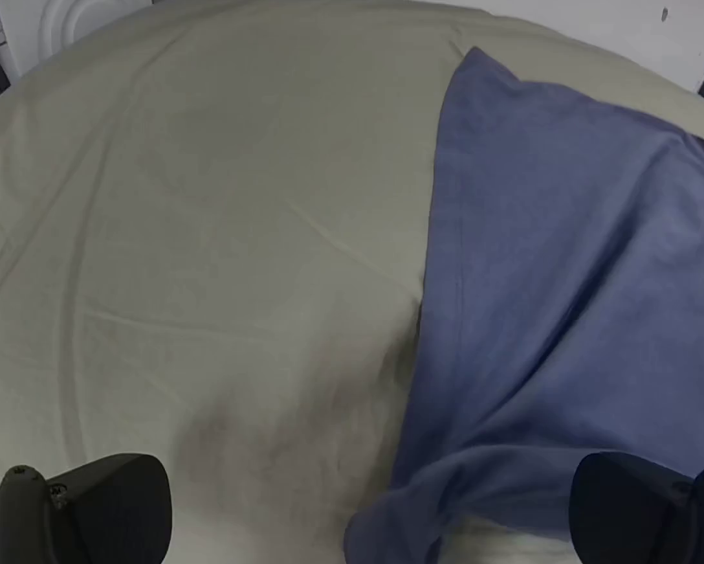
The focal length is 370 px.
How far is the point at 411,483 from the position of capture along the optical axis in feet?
0.427

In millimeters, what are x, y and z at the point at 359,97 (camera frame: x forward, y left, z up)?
(329, -6, 179)

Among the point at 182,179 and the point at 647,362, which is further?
the point at 182,179

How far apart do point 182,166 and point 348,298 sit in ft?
0.577

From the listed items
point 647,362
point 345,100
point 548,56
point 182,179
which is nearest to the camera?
point 647,362

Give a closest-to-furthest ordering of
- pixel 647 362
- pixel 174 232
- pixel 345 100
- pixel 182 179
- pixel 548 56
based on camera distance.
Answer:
1. pixel 647 362
2. pixel 174 232
3. pixel 182 179
4. pixel 345 100
5. pixel 548 56

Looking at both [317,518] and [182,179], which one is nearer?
[317,518]

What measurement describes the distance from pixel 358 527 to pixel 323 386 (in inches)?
2.47

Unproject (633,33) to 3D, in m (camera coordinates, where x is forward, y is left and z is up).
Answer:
(0.695, -0.809, 0.730)

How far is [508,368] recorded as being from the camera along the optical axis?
0.166m

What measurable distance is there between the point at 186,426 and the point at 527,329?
0.174 m

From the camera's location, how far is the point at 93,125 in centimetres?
31.0

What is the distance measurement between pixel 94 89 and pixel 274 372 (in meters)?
0.482

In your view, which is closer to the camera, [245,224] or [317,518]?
[317,518]

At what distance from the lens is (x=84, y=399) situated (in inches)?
5.79

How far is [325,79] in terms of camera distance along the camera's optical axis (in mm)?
354

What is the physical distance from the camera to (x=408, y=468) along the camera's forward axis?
138mm

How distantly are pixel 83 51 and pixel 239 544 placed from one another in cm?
83.3

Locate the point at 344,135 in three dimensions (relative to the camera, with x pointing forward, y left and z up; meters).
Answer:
(0.284, 0.007, 0.119)

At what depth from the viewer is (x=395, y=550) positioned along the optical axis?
0.373 ft

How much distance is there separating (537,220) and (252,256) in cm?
18.8

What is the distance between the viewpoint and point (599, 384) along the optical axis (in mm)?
158

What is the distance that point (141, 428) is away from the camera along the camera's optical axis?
142mm
